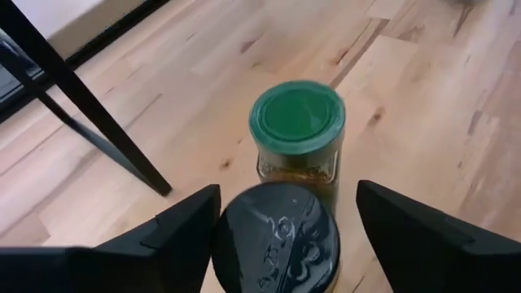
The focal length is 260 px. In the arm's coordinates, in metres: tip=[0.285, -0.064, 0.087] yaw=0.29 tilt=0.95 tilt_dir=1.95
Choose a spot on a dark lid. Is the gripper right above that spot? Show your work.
Dark lid: pixel (276, 241)
Going straight down, the gripper lands at: (287, 195)
Gap right in the image ≈ -0.005 m
Gap up in the image ≈ -0.023 m
Image right, in the arm's axes = (cos(yaw), sin(yaw)) = (cos(0.29), sin(0.29)) = (0.958, 0.286)
Image up, in the arm's axes = (-sin(yaw), cos(yaw)) = (-0.286, 0.958)
Move = gap right · image right + gap up · image up = -0.005 · (0.958, 0.286) + (-0.023) · (-0.286, 0.958) = (0.002, -0.023) m
Target = tip + move = (0.285, -0.064) + (0.002, -0.023) = (0.287, -0.087) m
Distance to move = √(0.002² + (-0.023)²) = 0.023 m
Lined up (within 0.02 m)? 0.023 ≥ 0.02, so no
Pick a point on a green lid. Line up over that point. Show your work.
Green lid: pixel (298, 131)
Going straight down, the gripper lands at: (287, 195)
Gap right in the image ≈ 0.006 m
Gap up in the image ≈ 0.025 m
Image right, in the arm's axes = (cos(yaw), sin(yaw)) = (cos(0.29), sin(0.29)) = (0.958, 0.286)
Image up, in the arm's axes = (-sin(yaw), cos(yaw)) = (-0.286, 0.958)
Move = gap right · image right + gap up · image up = 0.006 · (0.958, 0.286) + 0.025 · (-0.286, 0.958) = (-0.001, 0.026) m
Target = tip + move = (0.285, -0.064) + (-0.001, 0.026) = (0.284, -0.038) m
Distance to move = √((-0.001)² + 0.026²) = 0.026 m
Lined up to begin with (within 0.02 m)? 0.026 ≥ 0.02, so no
